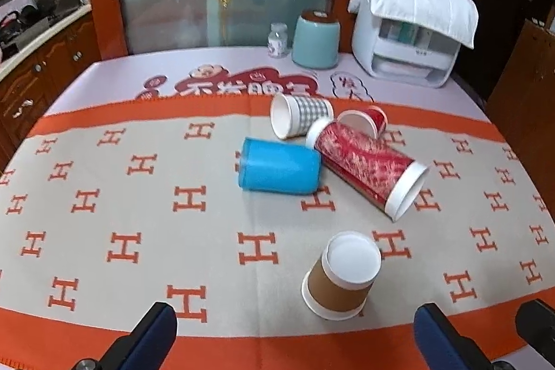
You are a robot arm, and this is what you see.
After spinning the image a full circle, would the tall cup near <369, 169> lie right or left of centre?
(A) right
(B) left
A
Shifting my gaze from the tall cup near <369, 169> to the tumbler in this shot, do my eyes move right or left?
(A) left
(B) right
A
